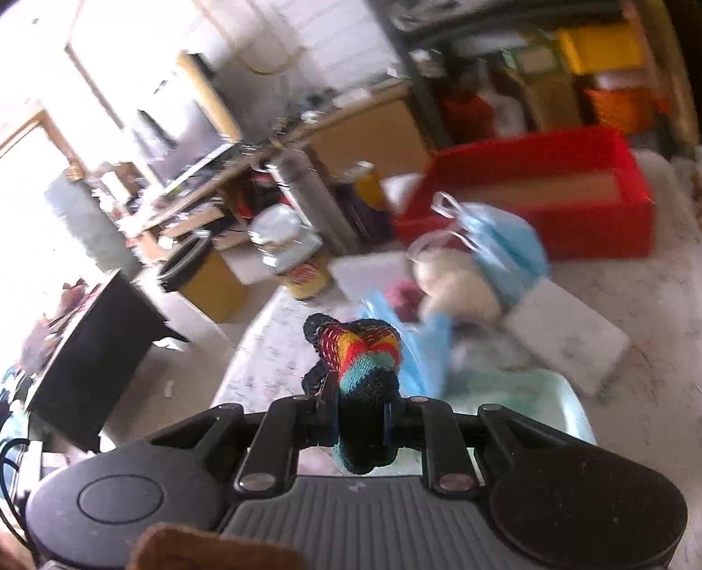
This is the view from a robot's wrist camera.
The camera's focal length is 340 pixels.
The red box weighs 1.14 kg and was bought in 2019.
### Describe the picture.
A black gripper holds a colourful knitted item in front of a cluttered table in a tilted view of a workshop-like room.

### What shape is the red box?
The red box is rectangular with an open top.

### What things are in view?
A black gripper, a colourful knitted item, blue face masks, a red box, a lidded jar, a metal cylinder and shelves are in view.

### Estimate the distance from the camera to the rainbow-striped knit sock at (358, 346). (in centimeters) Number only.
12.2

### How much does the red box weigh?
1.14 kg

